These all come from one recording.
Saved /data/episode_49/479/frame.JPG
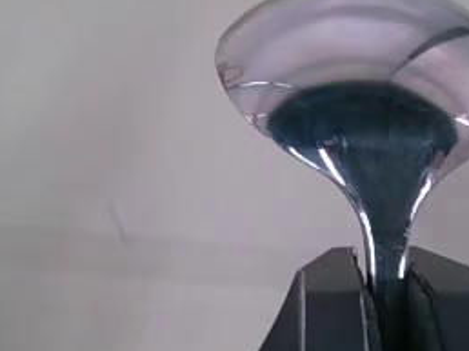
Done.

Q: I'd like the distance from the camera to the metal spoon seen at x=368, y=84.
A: 107 millimeters
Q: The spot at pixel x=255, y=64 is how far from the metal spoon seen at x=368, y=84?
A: 20 millimeters
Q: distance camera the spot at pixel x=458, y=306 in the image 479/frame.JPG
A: 72 millimeters
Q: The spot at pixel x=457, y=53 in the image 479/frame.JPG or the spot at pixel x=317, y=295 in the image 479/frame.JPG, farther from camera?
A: The spot at pixel x=457, y=53 in the image 479/frame.JPG
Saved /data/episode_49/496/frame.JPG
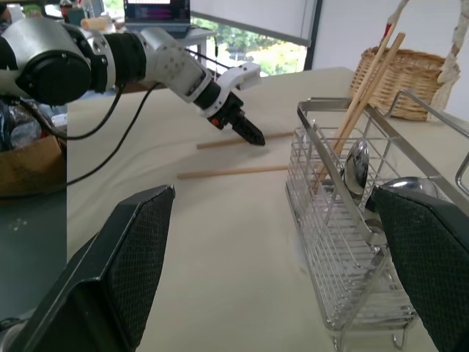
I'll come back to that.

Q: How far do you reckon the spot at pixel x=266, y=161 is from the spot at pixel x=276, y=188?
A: 69 millimeters
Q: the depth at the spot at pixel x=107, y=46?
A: 321 millimeters
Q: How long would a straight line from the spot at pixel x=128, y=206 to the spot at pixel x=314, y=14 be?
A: 1257 millimeters
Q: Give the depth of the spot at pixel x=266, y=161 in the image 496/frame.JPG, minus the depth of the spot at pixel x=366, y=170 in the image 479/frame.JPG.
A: 375 millimeters
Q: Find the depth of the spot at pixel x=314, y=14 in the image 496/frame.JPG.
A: 1105 millimeters
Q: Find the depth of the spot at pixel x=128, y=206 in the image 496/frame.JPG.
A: 74 millimeters
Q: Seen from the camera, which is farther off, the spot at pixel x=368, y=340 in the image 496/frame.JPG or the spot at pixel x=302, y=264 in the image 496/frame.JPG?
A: The spot at pixel x=302, y=264 in the image 496/frame.JPG
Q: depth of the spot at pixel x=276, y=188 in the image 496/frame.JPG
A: 418 millimeters
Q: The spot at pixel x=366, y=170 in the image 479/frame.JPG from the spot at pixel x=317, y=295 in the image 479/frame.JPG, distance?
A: 26 millimeters
